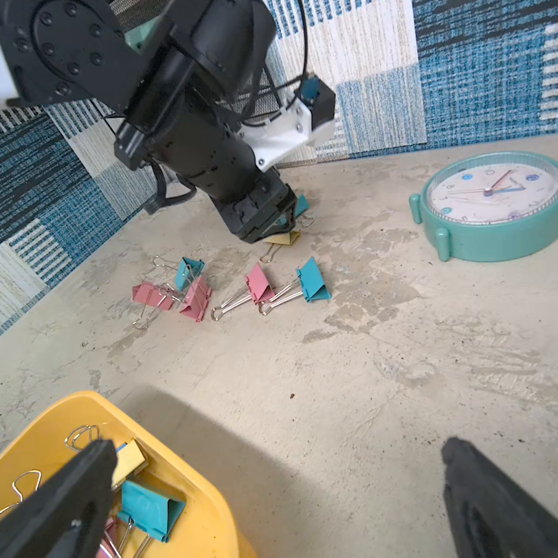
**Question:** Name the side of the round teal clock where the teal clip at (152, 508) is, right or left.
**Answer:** Left.

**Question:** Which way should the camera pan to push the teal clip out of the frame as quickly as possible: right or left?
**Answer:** Right.

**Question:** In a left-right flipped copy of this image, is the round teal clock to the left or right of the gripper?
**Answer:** Left.

